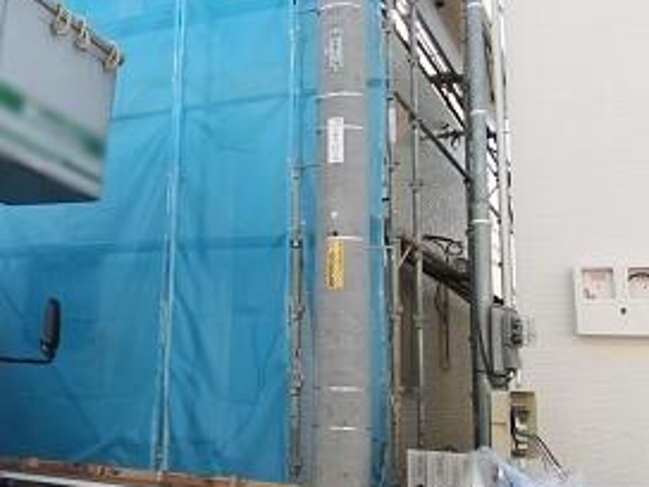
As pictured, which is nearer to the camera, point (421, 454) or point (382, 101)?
point (421, 454)

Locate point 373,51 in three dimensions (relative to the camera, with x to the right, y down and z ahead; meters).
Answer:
(0.30, -1.25, 5.70)

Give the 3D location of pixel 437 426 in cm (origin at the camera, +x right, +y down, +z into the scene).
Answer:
(87, 147, 750)

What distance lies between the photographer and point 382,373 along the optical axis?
5324mm

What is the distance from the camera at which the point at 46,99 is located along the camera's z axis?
7.51ft

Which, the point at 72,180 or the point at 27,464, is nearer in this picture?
the point at 72,180

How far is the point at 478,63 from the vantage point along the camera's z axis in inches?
242

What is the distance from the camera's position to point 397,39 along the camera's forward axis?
21.4ft

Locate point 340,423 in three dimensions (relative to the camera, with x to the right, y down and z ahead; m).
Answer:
(0.05, 0.78, 3.90)

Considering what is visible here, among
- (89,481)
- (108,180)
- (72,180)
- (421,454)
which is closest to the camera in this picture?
(72,180)

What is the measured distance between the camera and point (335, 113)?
410cm

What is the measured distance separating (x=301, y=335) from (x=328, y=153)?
1.48 meters

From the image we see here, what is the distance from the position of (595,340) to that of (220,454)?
7.50ft

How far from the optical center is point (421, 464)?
3905mm

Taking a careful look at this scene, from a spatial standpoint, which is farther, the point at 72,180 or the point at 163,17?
the point at 163,17

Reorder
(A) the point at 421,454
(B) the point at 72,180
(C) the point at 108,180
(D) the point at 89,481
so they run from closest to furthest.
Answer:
(B) the point at 72,180 < (A) the point at 421,454 < (D) the point at 89,481 < (C) the point at 108,180

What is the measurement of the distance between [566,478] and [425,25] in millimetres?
4710

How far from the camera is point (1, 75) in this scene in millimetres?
2716

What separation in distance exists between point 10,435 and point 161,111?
241cm

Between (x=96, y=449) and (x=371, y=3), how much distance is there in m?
3.39

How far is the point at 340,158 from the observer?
13.3ft

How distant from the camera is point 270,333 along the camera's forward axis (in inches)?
210

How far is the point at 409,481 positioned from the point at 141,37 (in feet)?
12.2
